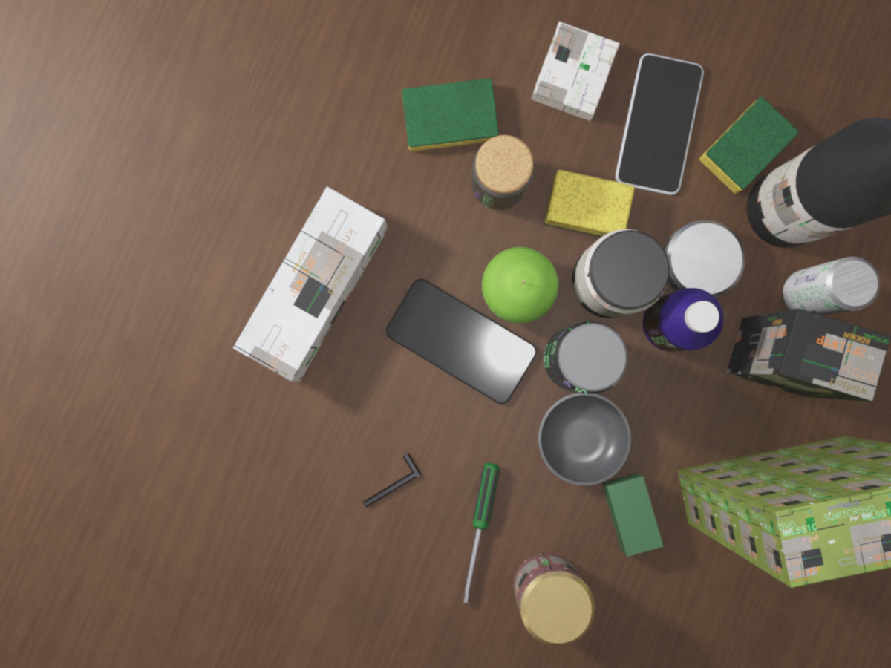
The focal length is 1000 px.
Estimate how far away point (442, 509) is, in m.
1.104
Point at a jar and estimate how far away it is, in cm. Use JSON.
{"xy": [502, 172], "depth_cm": 101.0}
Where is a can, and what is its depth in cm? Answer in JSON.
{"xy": [705, 257], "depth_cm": 108.0}
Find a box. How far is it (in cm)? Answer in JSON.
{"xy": [312, 286], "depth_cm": 104.4}
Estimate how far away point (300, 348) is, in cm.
104.2
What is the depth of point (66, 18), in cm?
112.2
